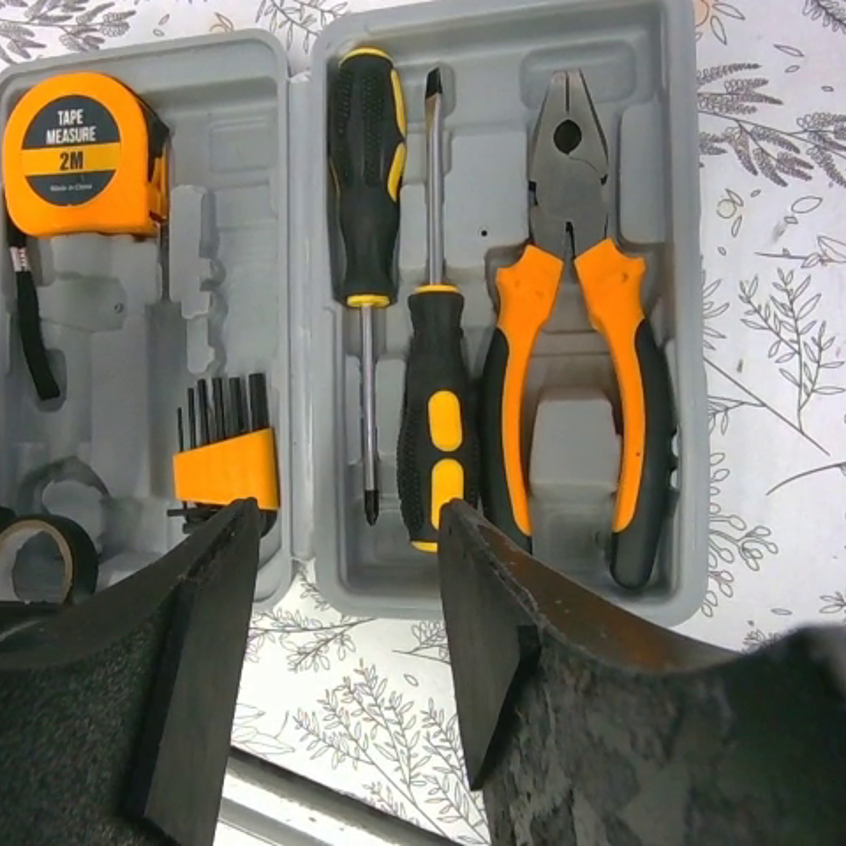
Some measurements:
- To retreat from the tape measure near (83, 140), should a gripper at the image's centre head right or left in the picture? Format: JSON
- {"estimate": "right"}
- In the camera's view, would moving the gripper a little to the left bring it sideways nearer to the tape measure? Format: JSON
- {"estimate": "yes"}
